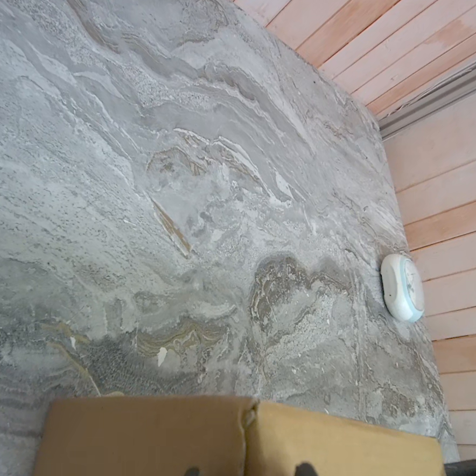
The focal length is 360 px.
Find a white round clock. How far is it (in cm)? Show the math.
Position in the image: (403, 287)
Edges: (398, 254), (407, 321)
Apparent size = √((407 − 398)² + (321 − 254)²) = 68 px
Actual size ≈ 10.1 cm
Distance = focal length × actual size ÷ apparent size = 360 × 10.1 ÷ 68 = 53.5 cm
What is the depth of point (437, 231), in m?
0.762
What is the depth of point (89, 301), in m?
0.229
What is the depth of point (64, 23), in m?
0.262
